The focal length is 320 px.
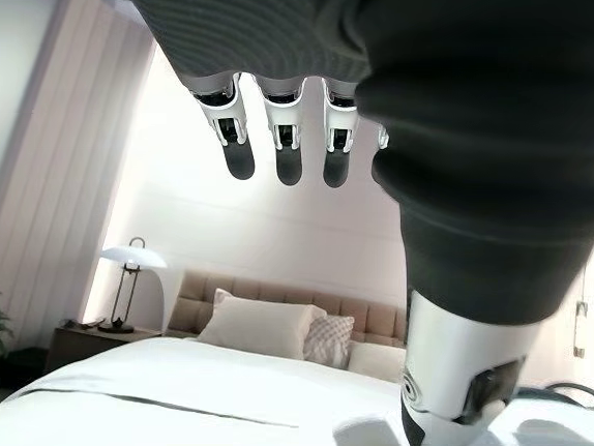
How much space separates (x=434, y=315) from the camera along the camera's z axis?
67mm

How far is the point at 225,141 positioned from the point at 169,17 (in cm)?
8.2

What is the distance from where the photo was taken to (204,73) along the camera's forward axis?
9.5cm

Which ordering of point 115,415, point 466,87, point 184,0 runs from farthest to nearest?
point 115,415
point 184,0
point 466,87

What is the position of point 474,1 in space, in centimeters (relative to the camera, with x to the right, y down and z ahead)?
(2.5, -3.1, 4.7)

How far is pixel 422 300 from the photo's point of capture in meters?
0.07

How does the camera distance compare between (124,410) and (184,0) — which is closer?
(184,0)

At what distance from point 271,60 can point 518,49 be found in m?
0.06

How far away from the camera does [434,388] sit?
0.07 metres

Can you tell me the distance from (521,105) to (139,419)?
1035mm

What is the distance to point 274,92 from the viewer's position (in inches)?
5.34

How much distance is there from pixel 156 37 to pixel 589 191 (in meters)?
0.10

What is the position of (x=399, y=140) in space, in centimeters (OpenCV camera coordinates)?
(2.0, -1.6, 6.2)

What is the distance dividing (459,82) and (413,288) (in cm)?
4.2

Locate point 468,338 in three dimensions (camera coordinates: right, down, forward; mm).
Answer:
(35, 24, 63)

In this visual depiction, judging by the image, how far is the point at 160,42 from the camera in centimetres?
8.6

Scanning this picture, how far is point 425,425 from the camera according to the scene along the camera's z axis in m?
0.08

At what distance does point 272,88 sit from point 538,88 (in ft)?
0.33

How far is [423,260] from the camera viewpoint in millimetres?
64

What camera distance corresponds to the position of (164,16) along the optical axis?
0.07 metres

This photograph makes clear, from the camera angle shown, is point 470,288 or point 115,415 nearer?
point 470,288

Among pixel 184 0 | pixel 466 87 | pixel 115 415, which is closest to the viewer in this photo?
pixel 466 87

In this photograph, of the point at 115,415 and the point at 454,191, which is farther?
the point at 115,415
